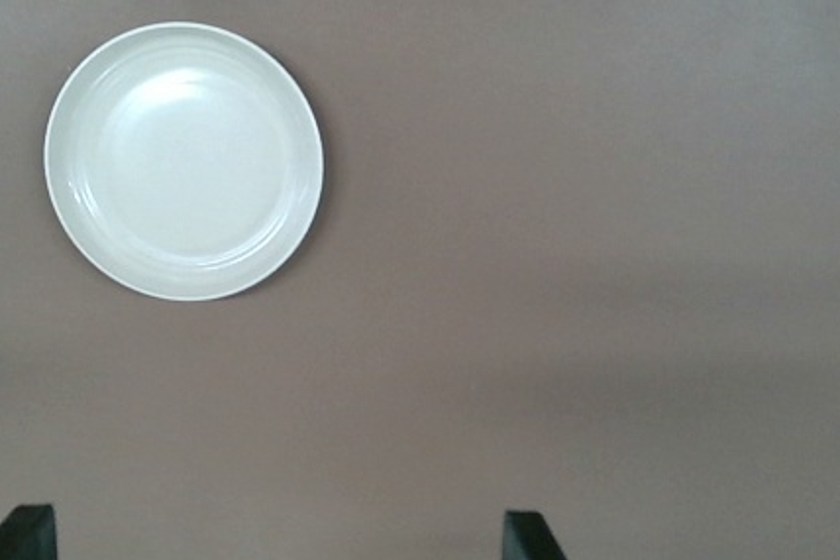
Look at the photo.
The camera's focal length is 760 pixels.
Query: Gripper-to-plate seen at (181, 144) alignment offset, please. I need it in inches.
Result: 3.9 inches left, 3.6 inches up
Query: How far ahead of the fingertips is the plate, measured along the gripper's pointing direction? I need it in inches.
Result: Roughly 16.1 inches
